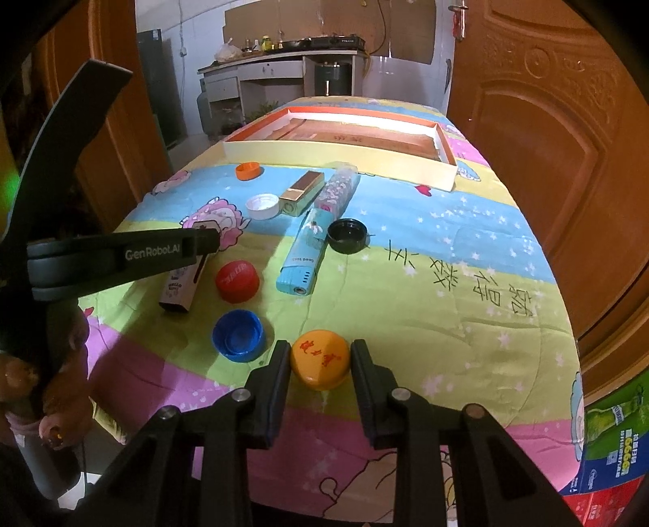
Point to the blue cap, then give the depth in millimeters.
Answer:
[238, 335], 142 millimeters

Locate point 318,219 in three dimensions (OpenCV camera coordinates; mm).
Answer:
(-3, -51, 196)

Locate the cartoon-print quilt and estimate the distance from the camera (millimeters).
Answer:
(446, 292), 162 millimeters

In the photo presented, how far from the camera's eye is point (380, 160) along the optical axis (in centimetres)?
25.0

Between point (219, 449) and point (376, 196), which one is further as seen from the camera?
point (376, 196)

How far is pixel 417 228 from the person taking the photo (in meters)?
0.205

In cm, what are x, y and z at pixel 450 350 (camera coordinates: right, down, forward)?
(7.9, 4.2, 13.5)

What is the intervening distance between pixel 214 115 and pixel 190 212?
2.031 meters

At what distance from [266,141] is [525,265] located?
319 millimetres

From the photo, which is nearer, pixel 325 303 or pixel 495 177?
pixel 325 303

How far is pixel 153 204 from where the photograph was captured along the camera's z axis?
0.830 ft

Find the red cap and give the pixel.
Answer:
(236,281)

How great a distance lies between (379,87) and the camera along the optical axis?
1.504 m

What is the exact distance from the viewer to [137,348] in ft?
0.448

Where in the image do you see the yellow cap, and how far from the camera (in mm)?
(319, 359), 107 mm

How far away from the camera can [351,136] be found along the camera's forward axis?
13.73 inches

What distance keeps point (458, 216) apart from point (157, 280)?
11.33 inches

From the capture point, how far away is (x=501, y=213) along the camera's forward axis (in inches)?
9.03

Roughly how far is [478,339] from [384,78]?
7.015 ft

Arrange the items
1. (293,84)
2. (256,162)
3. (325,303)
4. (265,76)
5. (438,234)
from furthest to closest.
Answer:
(293,84) → (265,76) → (256,162) → (438,234) → (325,303)

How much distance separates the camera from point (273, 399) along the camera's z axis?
0.243 ft
